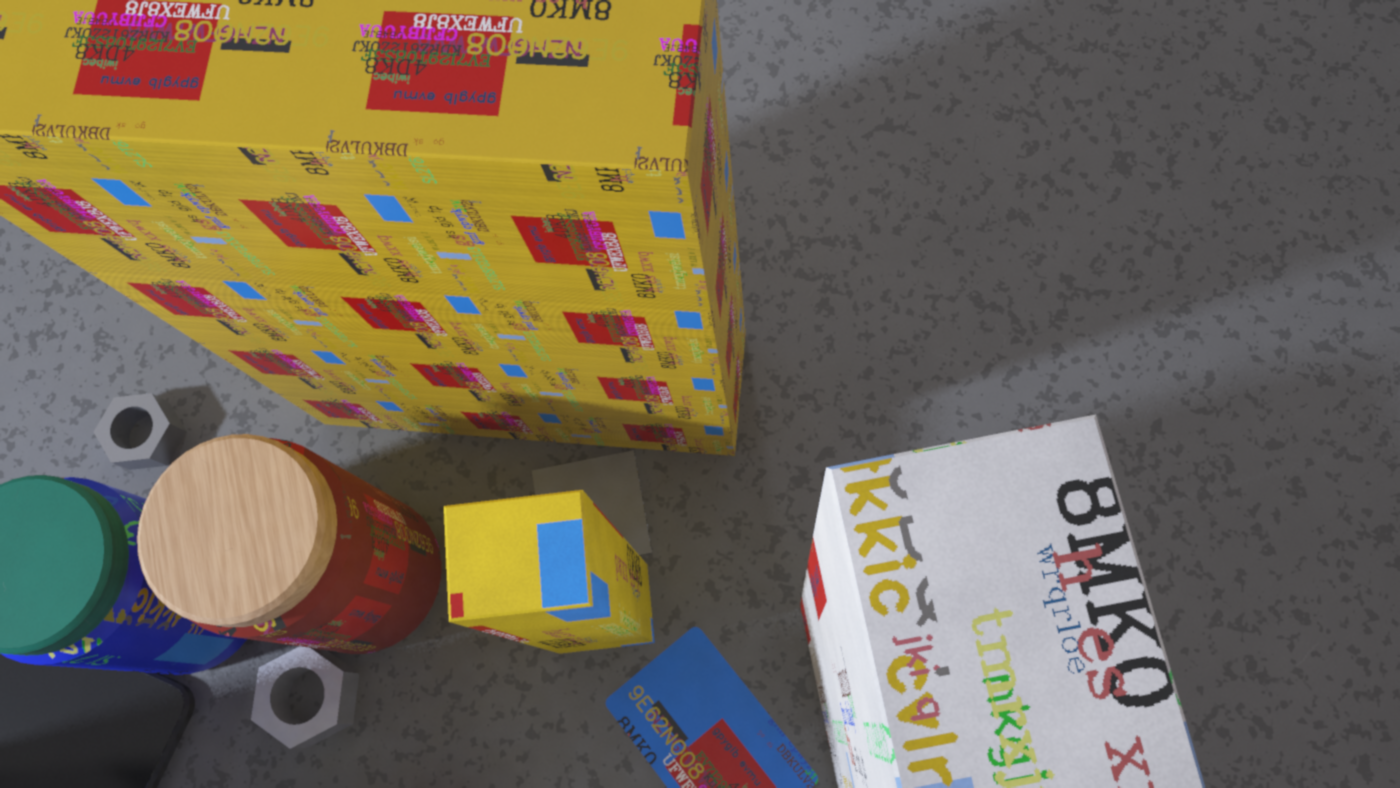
By my estimate, the spot at pixel (300, 577) is 39.5 cm from the camera.
Of the box at (546, 574) and the nut at (278, 691), the one farther from the camera is the nut.
Along the camera's viewing axis, the card at (705, 723) is 50.9 cm out.
Looking through the camera, the spot at pixel (109, 31) is about 27.8 cm away.
The card at (705, 723) and the box at (546, 574) are 19.2 cm apart.
Of the spot at pixel (487, 30) and the spot at pixel (184, 675), nearest the camera position is the spot at pixel (487, 30).
Between the spot at pixel (996, 129) and the nut at (278, 691), the distance is 43.3 cm.
